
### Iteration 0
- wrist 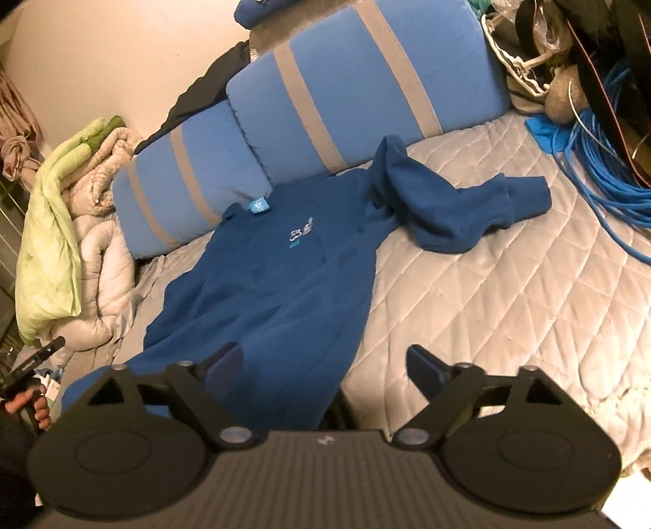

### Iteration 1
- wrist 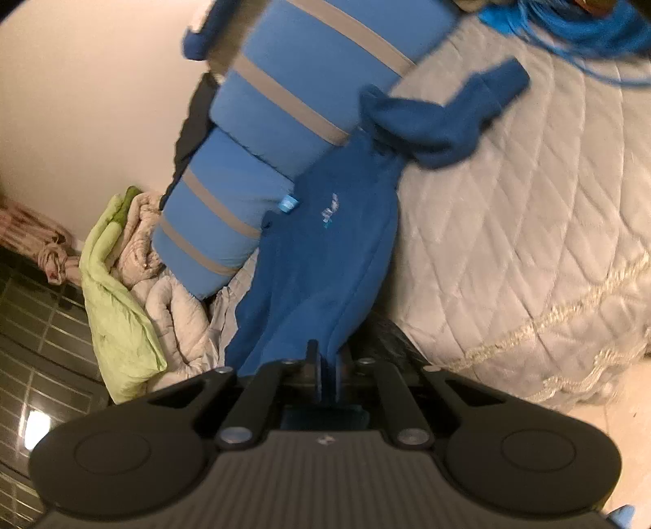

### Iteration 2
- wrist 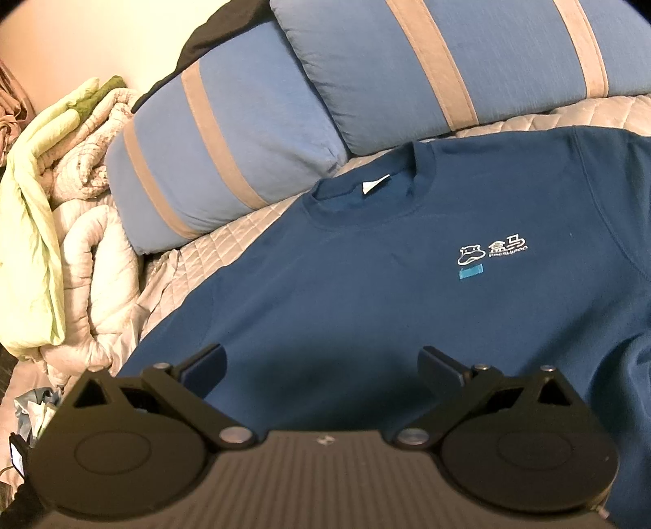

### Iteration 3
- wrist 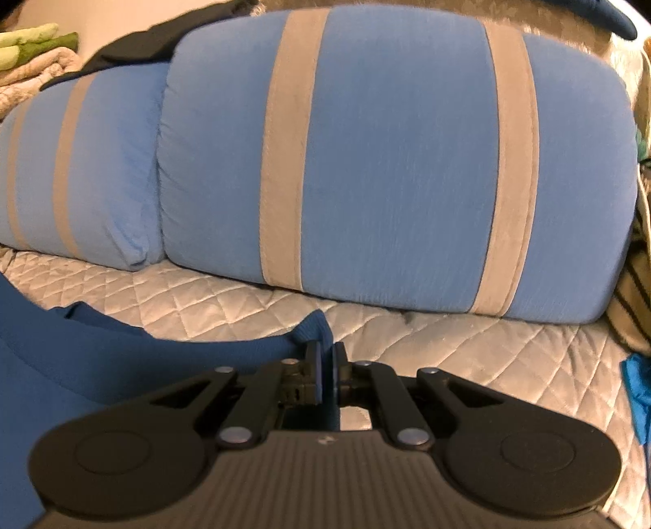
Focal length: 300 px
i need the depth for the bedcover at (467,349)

~23.6cm.

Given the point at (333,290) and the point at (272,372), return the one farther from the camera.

The point at (333,290).

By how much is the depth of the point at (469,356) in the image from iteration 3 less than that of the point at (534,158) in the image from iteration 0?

12.8cm.

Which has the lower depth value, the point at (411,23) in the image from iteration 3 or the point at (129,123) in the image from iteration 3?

The point at (411,23) in the image from iteration 3.

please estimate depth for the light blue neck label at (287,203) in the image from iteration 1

~71.3cm.

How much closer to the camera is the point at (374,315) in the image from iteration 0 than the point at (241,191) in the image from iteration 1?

43.4cm.

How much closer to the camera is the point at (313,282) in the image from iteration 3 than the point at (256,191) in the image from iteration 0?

44.5cm.

